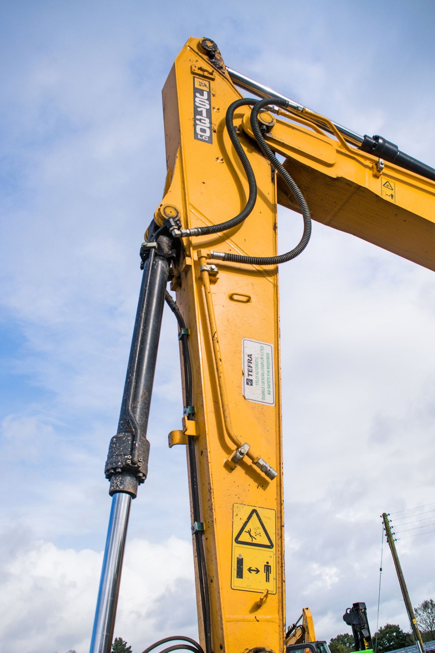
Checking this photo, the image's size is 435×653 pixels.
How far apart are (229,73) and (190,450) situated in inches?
127

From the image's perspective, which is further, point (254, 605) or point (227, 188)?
point (227, 188)

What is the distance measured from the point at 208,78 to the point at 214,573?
355 centimetres

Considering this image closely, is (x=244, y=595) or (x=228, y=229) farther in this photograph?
(x=228, y=229)

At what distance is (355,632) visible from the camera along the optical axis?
689 cm

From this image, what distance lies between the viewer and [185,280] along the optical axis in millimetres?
3207

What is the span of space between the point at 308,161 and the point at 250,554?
9.49 ft

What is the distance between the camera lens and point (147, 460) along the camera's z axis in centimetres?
246

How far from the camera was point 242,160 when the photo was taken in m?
3.65

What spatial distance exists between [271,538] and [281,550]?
0.09m

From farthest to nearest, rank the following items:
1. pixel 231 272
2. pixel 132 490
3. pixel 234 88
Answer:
pixel 234 88 → pixel 231 272 → pixel 132 490

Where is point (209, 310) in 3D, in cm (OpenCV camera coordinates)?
(-5, -9, 299)

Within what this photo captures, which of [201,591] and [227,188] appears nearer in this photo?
[201,591]

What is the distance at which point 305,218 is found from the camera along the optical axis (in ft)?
11.6

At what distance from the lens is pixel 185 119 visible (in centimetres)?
379

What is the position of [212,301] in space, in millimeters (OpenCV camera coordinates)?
(-29, -147, 3055)

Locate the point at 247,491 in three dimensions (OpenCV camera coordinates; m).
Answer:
(0.15, 0.82, 2.61)

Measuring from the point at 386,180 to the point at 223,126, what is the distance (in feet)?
5.00

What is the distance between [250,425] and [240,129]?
2.27m

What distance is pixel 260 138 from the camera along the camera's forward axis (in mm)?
3742

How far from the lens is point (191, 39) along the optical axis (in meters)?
4.31

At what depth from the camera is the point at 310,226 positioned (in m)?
3.49

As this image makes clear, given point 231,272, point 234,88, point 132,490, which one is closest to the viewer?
point 132,490
